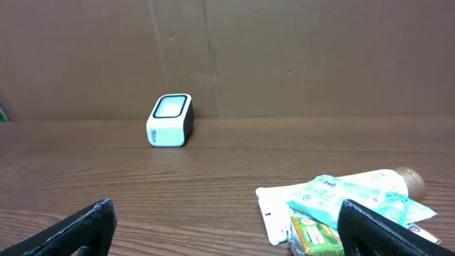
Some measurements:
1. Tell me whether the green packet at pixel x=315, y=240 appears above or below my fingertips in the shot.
Below.
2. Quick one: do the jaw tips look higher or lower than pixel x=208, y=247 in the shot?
Higher.
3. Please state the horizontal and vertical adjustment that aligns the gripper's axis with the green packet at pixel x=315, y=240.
3.4 inches to the right, then 4.8 inches down.
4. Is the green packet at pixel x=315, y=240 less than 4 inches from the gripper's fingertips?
No.
